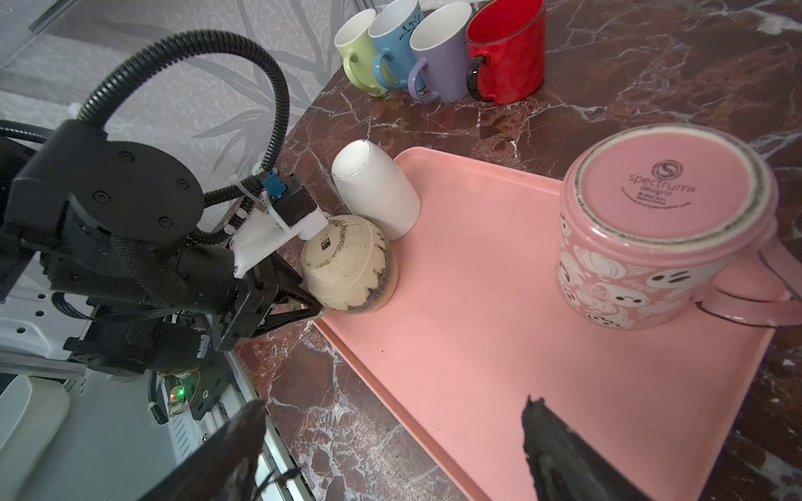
What's the approach-axis offset to the pink ghost-print mug at (669, 193) from the fingertips?
(A) 83 mm
(B) 142 mm
A
What move in the plane perpendicular to the gripper's axis makes the tool tip face the pink ghost-print mug at (669, 193) head-on?
(A) left 144 mm, up 48 mm
(B) left 144 mm, down 48 mm
(C) right 144 mm, up 48 mm
(D) right 144 mm, down 48 mm
C
I need to center on the pink tray at (477, 338). Shift left or right?
(A) left
(B) right
B
how far in front of the tool tip is the pink tray at (477, 338), along the approach
(A) 144 mm
(B) 80 mm
A
